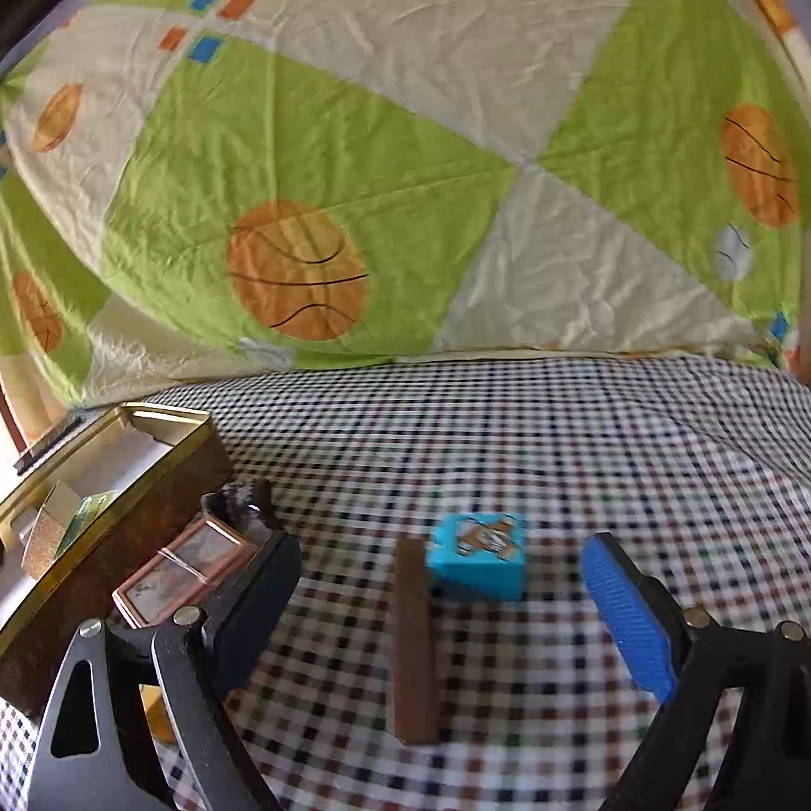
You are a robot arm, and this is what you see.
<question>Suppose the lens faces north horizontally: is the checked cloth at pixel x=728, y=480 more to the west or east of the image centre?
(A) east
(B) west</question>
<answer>A</answer>
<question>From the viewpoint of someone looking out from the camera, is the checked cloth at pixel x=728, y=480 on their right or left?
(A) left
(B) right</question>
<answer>B</answer>
